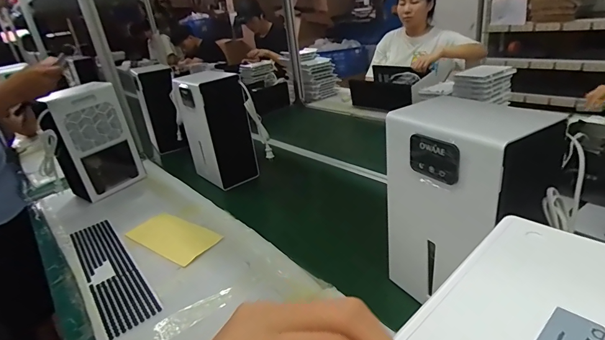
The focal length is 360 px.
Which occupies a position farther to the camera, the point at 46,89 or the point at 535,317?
the point at 46,89

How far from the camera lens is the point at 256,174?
1225 mm

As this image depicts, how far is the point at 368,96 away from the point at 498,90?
610mm

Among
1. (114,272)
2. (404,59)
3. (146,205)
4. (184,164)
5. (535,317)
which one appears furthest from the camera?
(404,59)

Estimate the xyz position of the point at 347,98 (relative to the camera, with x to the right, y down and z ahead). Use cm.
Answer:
(23.3, -37.2, 188.4)

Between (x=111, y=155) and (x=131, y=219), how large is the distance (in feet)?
1.000

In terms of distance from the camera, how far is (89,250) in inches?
39.03

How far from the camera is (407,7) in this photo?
72.62 inches

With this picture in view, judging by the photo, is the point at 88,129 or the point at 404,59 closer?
the point at 88,129

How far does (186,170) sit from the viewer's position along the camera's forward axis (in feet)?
5.713

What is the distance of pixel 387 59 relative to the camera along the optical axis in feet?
6.582

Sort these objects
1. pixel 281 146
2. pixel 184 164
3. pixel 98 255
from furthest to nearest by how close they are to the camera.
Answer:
pixel 184 164, pixel 281 146, pixel 98 255

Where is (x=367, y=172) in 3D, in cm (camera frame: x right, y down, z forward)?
(21.4, 0.7, 119.7)

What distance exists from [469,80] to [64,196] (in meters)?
1.524

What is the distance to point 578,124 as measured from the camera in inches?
37.76

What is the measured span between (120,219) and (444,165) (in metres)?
0.969

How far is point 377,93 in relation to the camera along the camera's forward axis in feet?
5.816

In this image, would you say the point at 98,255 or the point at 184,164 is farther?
the point at 184,164

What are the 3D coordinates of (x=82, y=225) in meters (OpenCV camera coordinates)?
(-0.653, 0.165, 1.079)

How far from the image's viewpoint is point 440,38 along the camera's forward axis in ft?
5.923

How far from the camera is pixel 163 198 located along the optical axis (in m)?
1.147

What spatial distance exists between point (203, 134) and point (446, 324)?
3.506 ft

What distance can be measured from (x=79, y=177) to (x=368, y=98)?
128.4 centimetres
